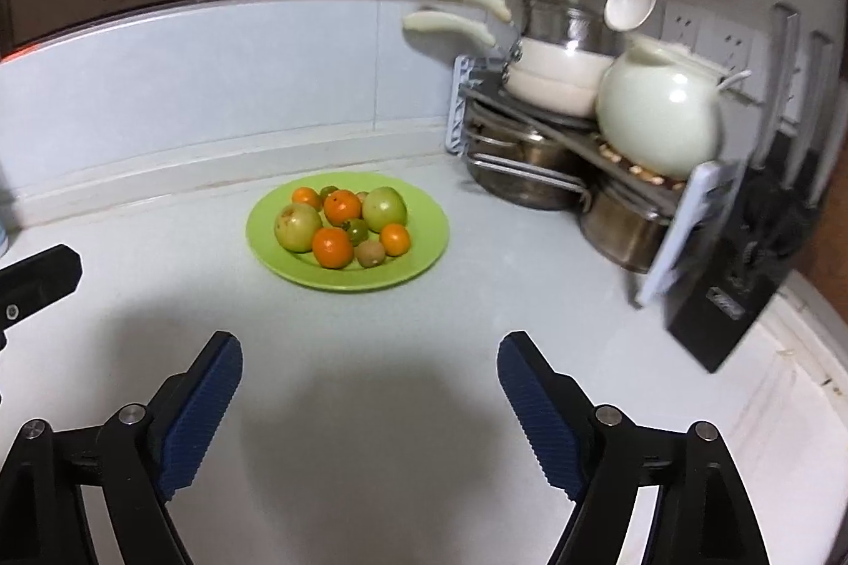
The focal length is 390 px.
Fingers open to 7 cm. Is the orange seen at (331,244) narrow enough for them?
Yep
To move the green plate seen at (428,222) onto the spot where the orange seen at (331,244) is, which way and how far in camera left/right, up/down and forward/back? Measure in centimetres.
Left: 10.0 cm; down: 2.2 cm; back: 7.1 cm
